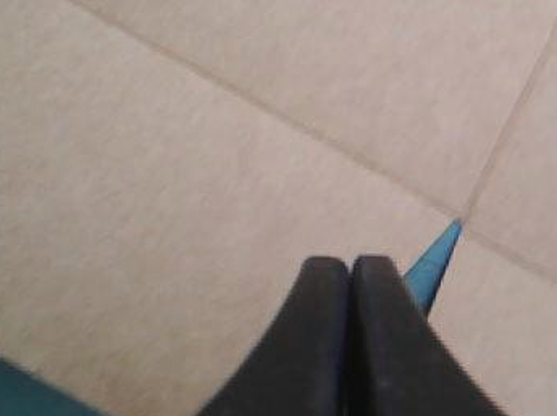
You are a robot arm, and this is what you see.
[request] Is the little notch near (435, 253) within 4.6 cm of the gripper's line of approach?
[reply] No.
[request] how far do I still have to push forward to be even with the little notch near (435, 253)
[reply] 0.118 m in the pointing direction.
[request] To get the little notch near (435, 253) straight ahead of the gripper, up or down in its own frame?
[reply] You'd move down.
